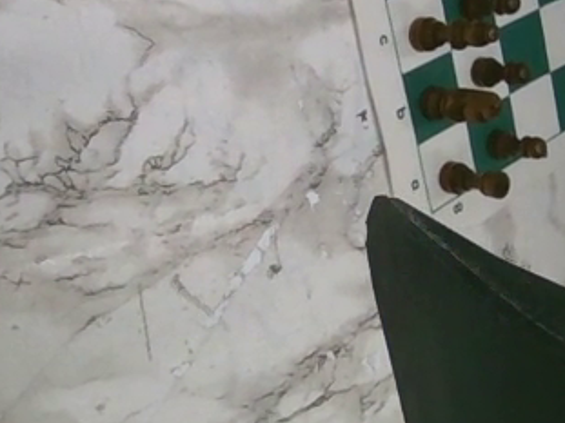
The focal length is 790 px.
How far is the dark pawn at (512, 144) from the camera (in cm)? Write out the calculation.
Real size ≈ 2.8 cm
Opposite edges: (487, 144), (545, 144)
Apparent size = 545 - 487 = 58 px
Distance = focal length × real size / apparent size = 790 × 2.8 / 58 = 38.1 cm
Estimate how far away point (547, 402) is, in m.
0.080
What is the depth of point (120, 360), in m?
0.312
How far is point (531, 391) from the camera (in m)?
0.084
